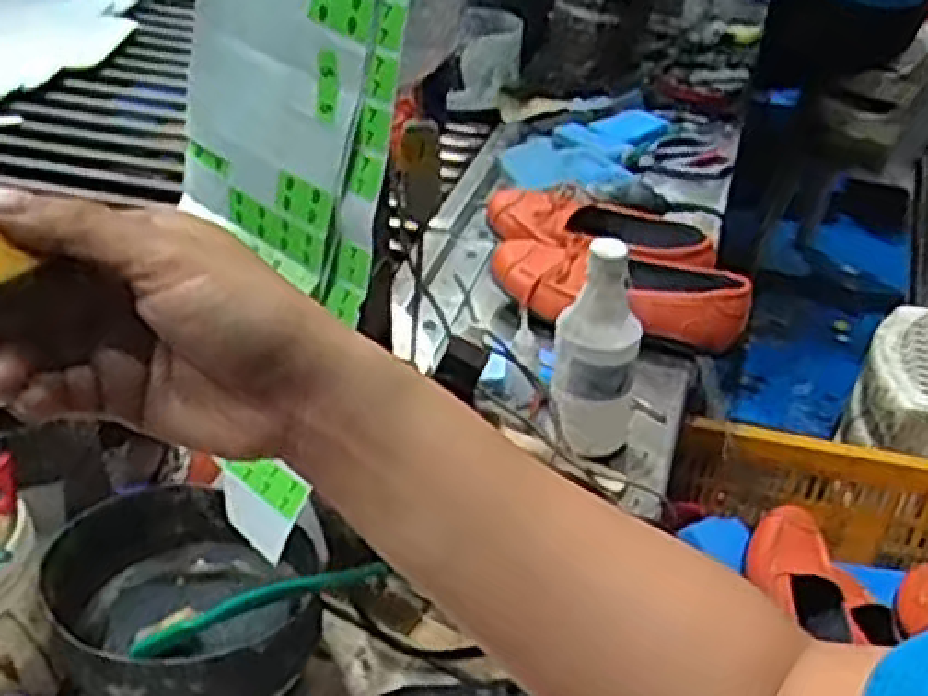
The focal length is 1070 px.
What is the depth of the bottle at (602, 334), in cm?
84.8
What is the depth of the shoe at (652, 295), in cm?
103.4
